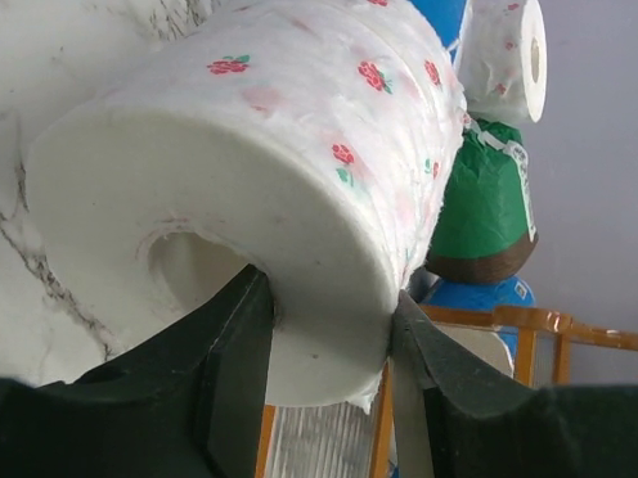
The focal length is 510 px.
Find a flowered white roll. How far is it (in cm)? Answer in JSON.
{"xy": [264, 141], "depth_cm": 10.4}
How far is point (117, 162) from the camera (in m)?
0.11
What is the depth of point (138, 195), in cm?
11.9
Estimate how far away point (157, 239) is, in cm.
13.0
